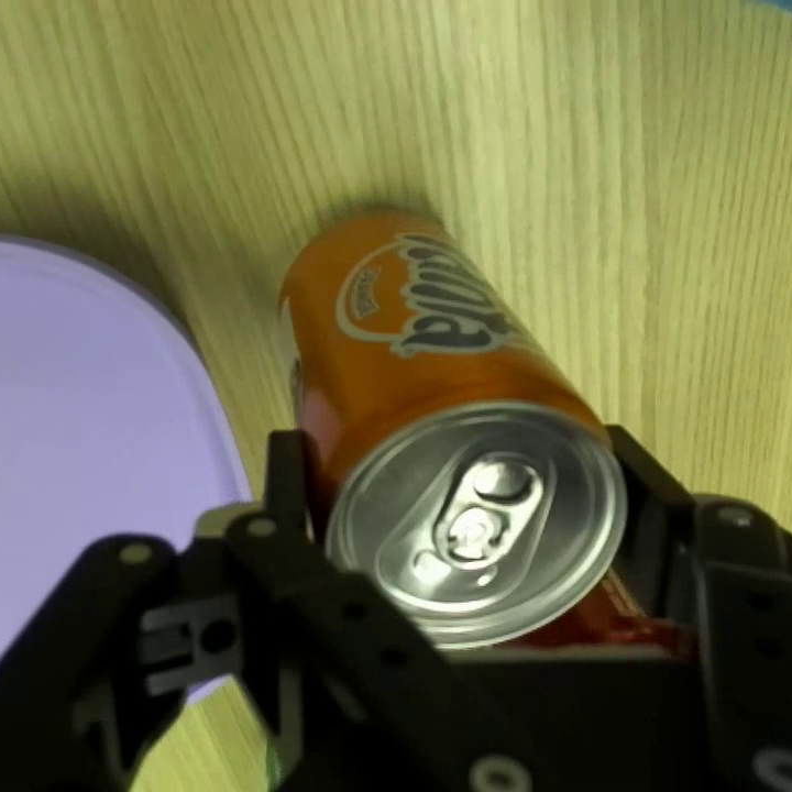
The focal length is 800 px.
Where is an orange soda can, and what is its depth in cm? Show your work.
Position in the image: (465, 496)
Endpoints: (312, 468), (591, 411)
Size in the image = √((591 - 312)² + (468 - 411)²) = 285 px
Real size ≈ 5.0 cm
Depth = focal length · real size / size in the image = 800 · 5.0 / 285 = 14.0 cm
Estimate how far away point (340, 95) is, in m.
0.215
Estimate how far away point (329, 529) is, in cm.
14.3
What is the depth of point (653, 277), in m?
0.249
